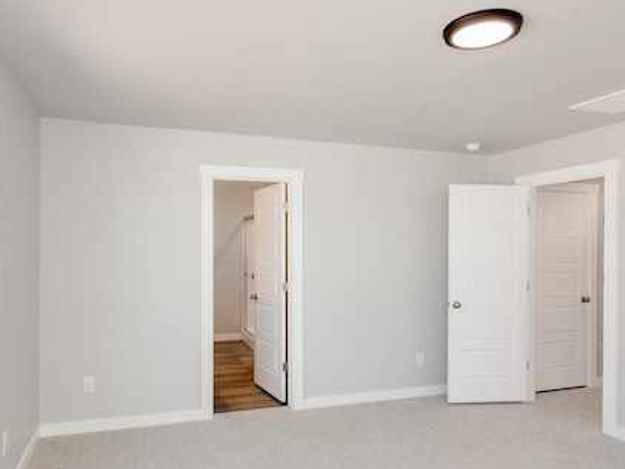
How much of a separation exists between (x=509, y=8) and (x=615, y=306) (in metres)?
2.79

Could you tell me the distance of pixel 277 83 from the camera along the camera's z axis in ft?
9.47

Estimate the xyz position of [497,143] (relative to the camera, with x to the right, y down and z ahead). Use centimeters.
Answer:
(165, -81, 458)

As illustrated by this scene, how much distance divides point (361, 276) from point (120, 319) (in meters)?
2.13

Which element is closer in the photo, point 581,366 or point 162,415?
point 162,415

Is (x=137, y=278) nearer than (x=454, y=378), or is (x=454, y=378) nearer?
(x=137, y=278)

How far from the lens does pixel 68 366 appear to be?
3.64 meters

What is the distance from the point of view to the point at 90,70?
2628 millimetres

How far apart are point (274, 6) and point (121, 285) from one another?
2609 millimetres

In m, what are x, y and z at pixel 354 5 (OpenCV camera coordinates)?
(0.16, -0.90, 1.97)

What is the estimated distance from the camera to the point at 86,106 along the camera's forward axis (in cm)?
333

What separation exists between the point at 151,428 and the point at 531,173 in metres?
3.93

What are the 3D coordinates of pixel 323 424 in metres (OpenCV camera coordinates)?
(0.08, 1.51, 3.97)

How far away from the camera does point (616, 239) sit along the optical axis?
3896 millimetres

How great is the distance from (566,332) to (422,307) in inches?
61.2

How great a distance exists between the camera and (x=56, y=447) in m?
3.35

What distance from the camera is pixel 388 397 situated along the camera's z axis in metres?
4.66

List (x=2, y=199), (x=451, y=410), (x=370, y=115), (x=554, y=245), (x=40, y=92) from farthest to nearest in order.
(x=554, y=245), (x=451, y=410), (x=370, y=115), (x=40, y=92), (x=2, y=199)

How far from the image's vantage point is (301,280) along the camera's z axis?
173 inches

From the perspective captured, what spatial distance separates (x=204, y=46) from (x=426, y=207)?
309 centimetres

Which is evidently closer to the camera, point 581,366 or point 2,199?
point 2,199

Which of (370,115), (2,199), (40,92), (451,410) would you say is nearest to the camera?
(2,199)

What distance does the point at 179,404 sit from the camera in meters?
3.95
